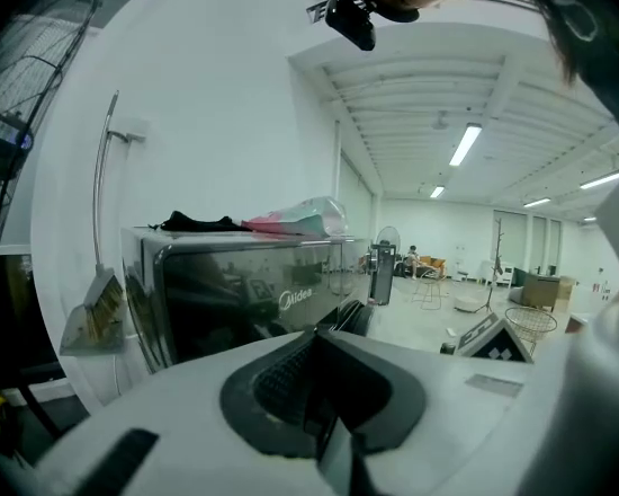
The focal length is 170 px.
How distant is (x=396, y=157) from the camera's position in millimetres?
3077

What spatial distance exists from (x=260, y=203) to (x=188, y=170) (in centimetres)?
48.7

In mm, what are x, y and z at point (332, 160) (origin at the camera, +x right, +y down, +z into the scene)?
(286, -1086, 1979)

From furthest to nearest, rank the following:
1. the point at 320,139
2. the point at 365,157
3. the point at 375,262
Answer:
the point at 365,157, the point at 320,139, the point at 375,262

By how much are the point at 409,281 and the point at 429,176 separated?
2810 millimetres

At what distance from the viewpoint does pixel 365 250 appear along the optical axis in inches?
15.03

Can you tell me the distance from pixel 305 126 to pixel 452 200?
5463 mm

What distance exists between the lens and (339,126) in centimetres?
199.0

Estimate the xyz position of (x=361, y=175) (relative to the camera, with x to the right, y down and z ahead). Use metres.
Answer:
(1.205, -1.678, 3.678)

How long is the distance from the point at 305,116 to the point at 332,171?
0.777m

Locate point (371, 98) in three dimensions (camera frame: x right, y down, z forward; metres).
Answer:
(0.772, -1.849, 1.646)

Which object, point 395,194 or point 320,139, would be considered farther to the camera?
point 395,194

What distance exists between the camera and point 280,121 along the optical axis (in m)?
1.106

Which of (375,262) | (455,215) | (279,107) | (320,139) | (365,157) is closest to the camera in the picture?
(375,262)

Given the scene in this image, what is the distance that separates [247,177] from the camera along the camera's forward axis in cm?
94.4

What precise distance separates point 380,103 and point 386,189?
3.963 m

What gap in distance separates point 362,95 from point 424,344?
9.870 feet

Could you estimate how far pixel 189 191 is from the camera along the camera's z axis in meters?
0.672

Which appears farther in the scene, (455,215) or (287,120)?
(455,215)

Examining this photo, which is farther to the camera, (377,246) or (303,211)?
(377,246)

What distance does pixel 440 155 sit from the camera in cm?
255.5

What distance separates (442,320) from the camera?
2049 mm

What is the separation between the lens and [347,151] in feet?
8.706
